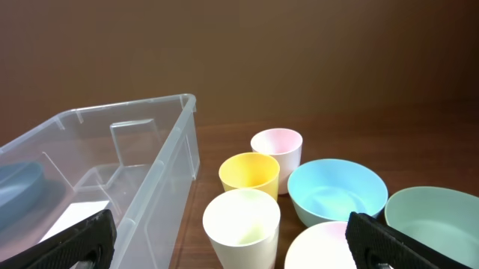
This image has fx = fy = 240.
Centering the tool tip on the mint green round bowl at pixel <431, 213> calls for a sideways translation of 23.2 cm to the right.
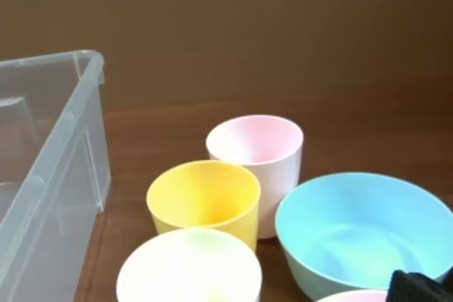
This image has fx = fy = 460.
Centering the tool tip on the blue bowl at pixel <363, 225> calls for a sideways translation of 14.5 cm to the right.
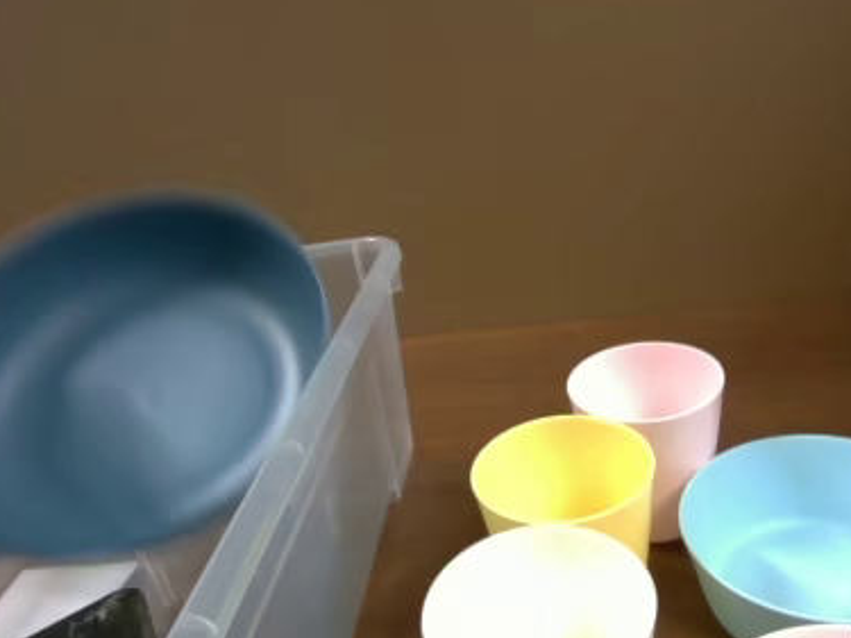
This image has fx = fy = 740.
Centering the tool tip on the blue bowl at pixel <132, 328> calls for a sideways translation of 18.6 cm to the left.
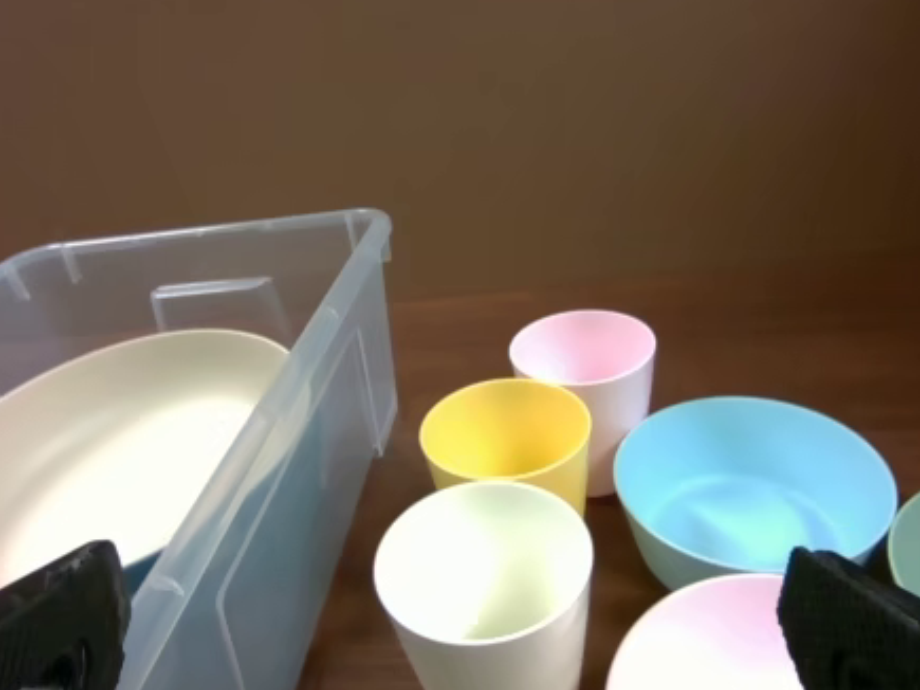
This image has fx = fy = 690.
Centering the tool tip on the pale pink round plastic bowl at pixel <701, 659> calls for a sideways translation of 8.6 cm to the right.
